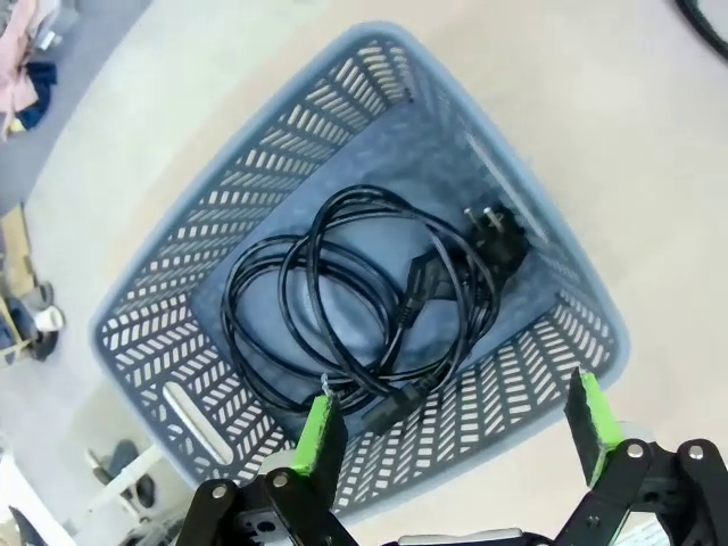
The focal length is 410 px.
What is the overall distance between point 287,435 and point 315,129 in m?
0.282

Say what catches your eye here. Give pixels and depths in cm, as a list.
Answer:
- black plug (497, 234): 26.7 cm

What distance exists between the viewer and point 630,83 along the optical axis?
251 mm

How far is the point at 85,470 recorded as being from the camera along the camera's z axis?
195.4 centimetres

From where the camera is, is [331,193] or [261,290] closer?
[331,193]

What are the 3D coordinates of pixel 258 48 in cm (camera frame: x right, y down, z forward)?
(-33.0, -70.8, 110.1)

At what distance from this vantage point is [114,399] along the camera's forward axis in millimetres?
1685

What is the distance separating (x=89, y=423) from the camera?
71.20 inches

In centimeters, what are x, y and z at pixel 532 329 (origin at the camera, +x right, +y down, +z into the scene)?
(12.7, 3.8, 29.8)

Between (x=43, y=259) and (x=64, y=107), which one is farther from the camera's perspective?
(x=43, y=259)

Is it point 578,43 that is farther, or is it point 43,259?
point 43,259

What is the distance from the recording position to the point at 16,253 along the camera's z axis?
5.695 feet

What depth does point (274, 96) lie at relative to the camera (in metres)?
0.196

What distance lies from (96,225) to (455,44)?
1758mm

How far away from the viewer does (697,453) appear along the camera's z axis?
0.071 meters

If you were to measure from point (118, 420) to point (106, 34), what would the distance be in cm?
185.0

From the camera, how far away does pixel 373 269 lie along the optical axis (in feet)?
1.056

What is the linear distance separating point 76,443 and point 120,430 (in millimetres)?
570
